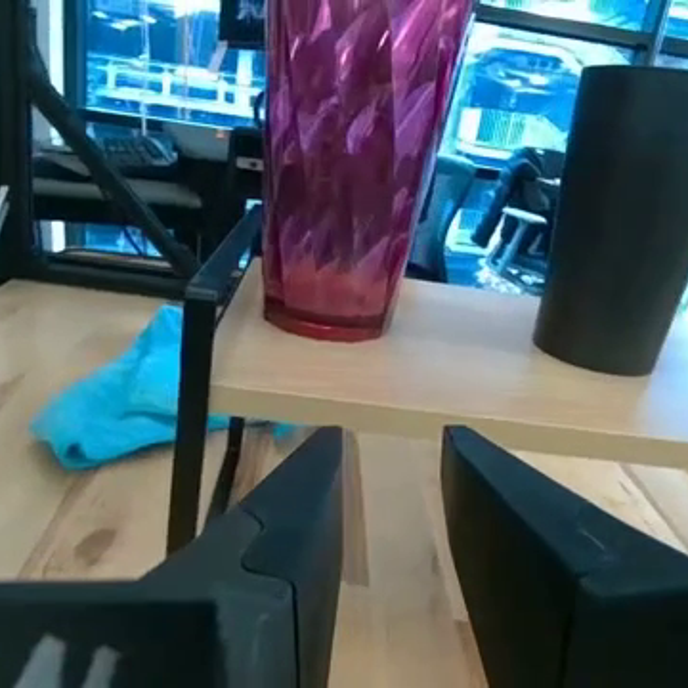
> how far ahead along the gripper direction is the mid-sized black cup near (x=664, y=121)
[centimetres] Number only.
16.0
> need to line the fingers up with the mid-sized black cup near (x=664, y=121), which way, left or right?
right
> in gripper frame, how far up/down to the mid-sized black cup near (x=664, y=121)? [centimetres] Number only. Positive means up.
5.3
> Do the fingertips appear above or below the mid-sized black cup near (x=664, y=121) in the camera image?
below
